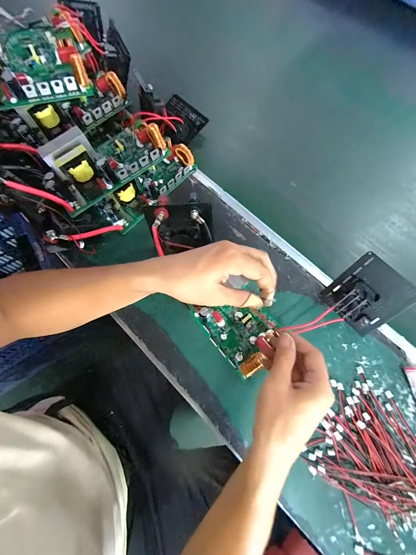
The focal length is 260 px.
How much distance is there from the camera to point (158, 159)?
41.8 cm

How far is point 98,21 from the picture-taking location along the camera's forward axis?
0.547 meters

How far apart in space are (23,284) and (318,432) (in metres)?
0.425

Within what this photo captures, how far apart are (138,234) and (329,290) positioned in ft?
1.078

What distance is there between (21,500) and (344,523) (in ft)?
1.207

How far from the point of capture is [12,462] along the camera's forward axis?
0.264 metres

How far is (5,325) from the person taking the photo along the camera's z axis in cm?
31.7

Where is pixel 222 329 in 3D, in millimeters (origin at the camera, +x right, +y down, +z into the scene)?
(23, 79, 391)

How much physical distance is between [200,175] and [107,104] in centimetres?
19.6

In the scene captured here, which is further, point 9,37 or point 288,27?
point 288,27

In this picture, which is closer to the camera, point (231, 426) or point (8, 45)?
point (231, 426)

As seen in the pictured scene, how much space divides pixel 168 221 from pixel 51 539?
0.370m

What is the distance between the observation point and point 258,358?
34.3 cm

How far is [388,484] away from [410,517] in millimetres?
45

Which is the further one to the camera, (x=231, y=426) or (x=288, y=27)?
(x=288, y=27)

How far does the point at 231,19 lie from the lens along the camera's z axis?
1.293 meters

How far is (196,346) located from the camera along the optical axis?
38.4 centimetres

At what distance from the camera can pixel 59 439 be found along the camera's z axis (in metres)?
0.333

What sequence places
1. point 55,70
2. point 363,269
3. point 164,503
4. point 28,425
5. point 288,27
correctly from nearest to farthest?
1. point 28,425
2. point 363,269
3. point 55,70
4. point 164,503
5. point 288,27

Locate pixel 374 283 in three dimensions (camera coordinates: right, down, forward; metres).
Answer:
(0.227, 0.008, 0.353)

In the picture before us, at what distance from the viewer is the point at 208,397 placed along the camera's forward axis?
14.29 inches

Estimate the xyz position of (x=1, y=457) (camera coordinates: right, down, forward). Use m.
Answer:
(-0.204, 0.177, 0.255)

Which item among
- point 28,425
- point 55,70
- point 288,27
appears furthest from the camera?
point 288,27
